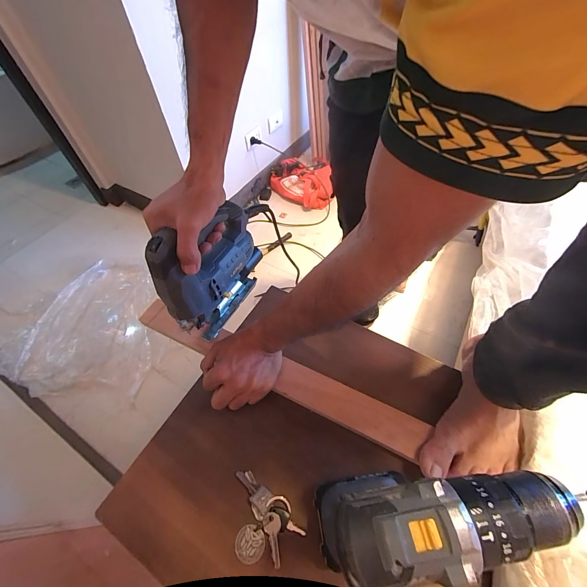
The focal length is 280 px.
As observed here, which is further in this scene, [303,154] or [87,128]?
[303,154]

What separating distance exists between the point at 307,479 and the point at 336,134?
0.538 metres

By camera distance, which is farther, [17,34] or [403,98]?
[17,34]

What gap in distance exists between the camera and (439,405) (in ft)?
1.340

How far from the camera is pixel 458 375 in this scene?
43.3 centimetres

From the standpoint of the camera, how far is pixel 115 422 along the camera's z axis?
88.8cm

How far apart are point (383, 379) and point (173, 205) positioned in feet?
1.257

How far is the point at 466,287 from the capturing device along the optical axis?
112.6cm

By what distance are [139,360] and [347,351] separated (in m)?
0.843

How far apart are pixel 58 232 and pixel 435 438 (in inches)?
76.66

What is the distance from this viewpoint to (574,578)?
26.2 centimetres

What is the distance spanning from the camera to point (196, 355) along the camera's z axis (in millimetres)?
1018

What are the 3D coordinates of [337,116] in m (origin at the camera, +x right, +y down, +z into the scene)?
(0.074, -0.297, 0.478)

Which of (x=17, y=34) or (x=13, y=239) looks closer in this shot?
(x=17, y=34)

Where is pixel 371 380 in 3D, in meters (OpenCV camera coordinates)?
(0.121, 0.136, 0.442)

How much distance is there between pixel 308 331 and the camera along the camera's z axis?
1.147ft

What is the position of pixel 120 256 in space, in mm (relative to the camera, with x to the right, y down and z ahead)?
(-847, -179, 1397)

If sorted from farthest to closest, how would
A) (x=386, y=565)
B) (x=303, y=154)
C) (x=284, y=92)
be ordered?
(x=303, y=154), (x=284, y=92), (x=386, y=565)

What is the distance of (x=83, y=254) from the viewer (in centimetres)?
141.6

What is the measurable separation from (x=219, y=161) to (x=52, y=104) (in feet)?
4.320

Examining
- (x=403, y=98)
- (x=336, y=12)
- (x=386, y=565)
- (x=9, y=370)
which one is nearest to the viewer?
(x=403, y=98)

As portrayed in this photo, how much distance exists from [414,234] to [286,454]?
13.31 inches

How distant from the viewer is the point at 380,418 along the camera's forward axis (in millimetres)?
393
